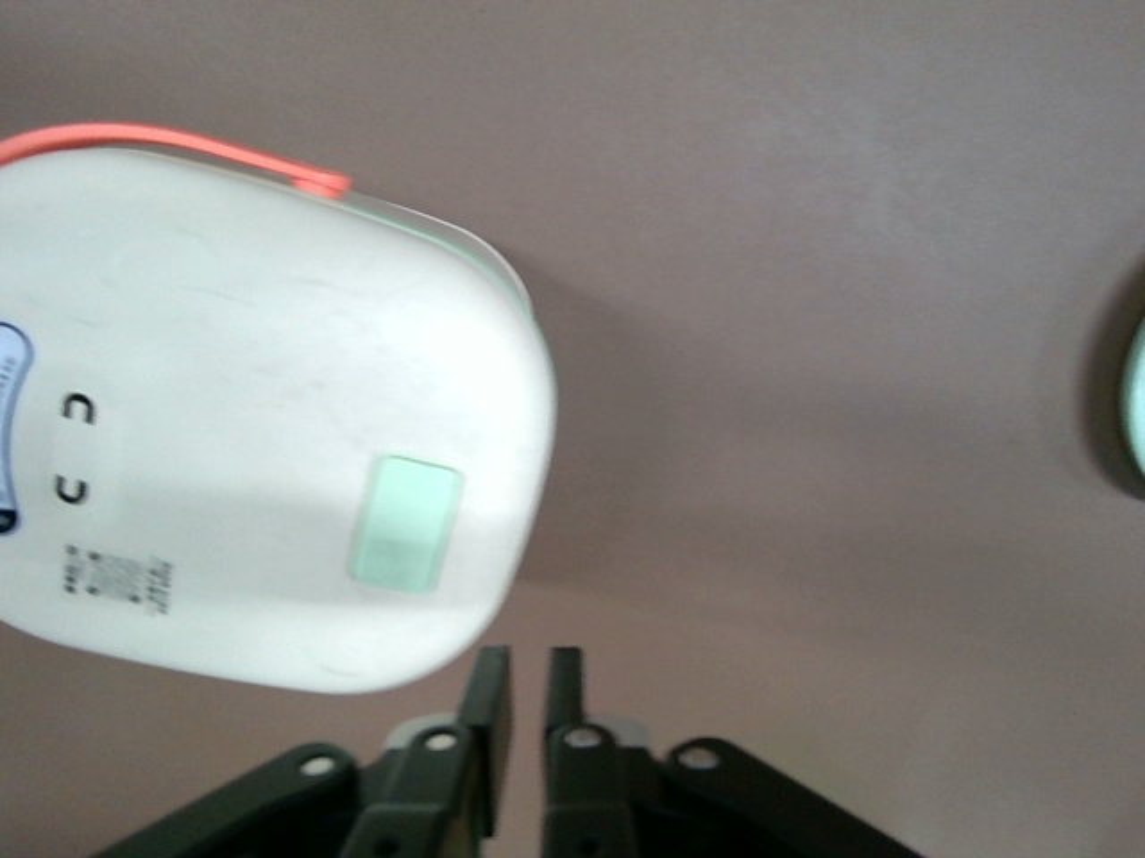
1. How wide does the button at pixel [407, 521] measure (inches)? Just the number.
1.0
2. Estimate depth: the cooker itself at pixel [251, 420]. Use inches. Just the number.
7.8
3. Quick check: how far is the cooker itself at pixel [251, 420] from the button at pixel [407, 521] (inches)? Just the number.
2.1
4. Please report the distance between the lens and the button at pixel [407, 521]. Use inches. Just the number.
8.2
